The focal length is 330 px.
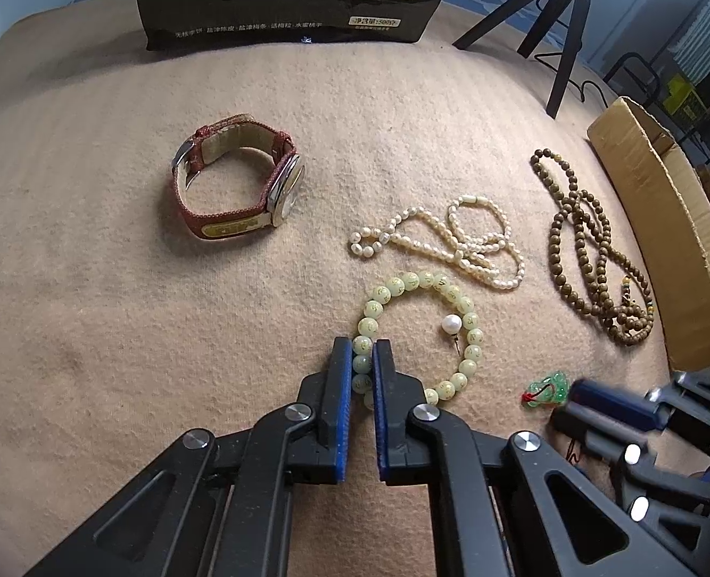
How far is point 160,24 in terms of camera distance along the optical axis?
0.450ft

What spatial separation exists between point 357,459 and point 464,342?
6.8 cm

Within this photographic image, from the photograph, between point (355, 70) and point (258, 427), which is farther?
point (355, 70)

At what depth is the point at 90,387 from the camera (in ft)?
0.310

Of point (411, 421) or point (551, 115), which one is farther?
point (551, 115)

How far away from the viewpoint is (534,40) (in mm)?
268

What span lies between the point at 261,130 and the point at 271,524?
148 millimetres

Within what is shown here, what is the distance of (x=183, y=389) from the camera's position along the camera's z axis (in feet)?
0.348

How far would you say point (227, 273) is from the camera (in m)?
0.125

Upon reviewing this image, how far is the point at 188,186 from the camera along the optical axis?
0.134 meters

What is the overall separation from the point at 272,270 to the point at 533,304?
5.13 inches

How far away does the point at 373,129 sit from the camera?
172 millimetres

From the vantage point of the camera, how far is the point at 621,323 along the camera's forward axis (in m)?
0.158

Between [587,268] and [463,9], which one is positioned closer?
[587,268]

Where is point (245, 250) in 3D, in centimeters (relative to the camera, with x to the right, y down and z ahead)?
(-4.5, -1.5, 13.0)

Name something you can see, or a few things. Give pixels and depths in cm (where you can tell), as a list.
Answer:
- pearl necklace (460, 244)
- open cardboard box (678, 228)
- pale green bead bracelet (428, 302)
- brown wooden bead strand (593, 249)
- red-strapped watch (241, 185): 14.0 cm
- black tripod (568, 43): 19.6 cm

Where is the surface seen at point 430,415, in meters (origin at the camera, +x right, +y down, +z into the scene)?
(0.019, 0.033, 0.078)

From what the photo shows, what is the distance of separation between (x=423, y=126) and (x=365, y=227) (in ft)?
0.291
